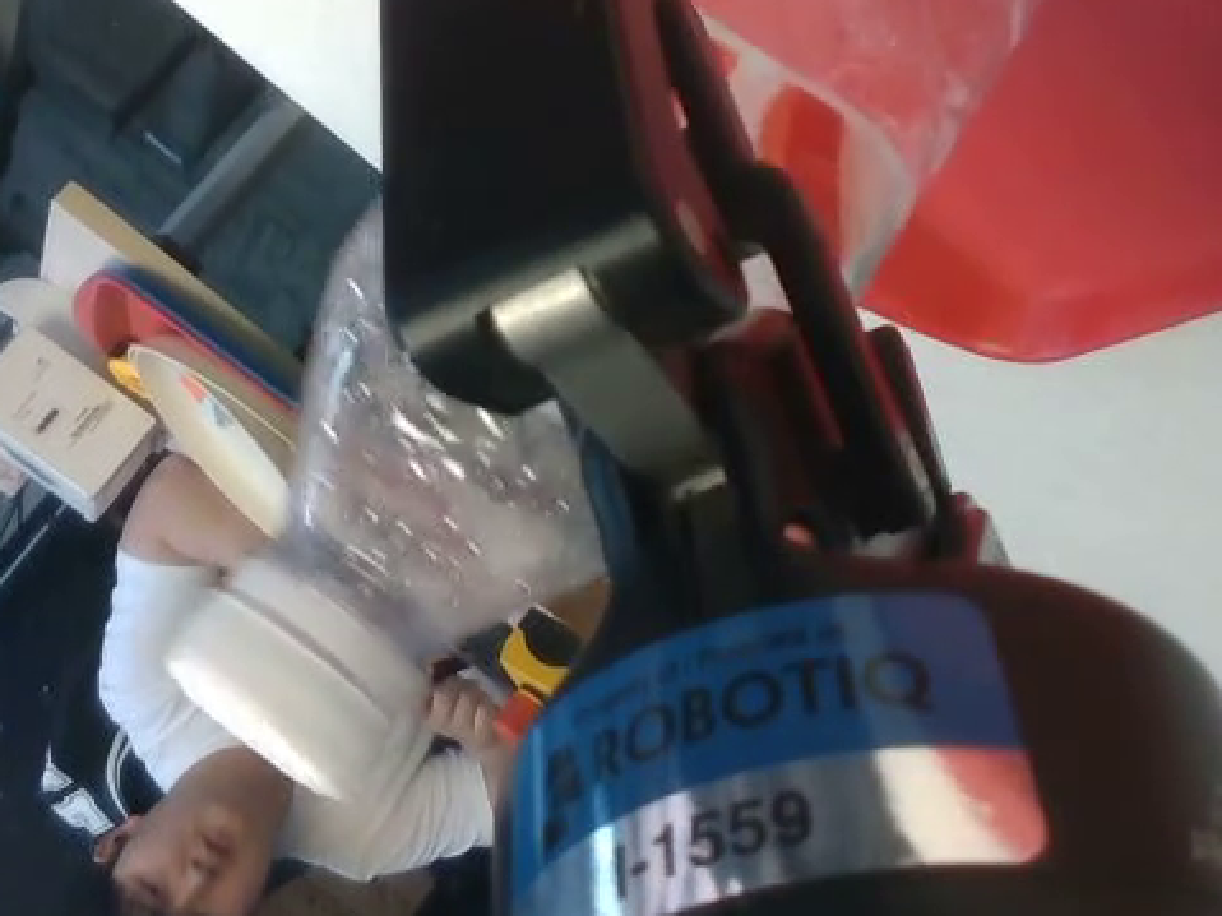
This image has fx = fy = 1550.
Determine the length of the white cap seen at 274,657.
Roughly 0.1 ft
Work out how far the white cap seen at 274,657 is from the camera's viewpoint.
Roughly 0.7 ft
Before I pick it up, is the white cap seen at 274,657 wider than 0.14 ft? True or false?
False
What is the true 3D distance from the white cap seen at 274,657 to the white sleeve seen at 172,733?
Roughly 5.7 ft
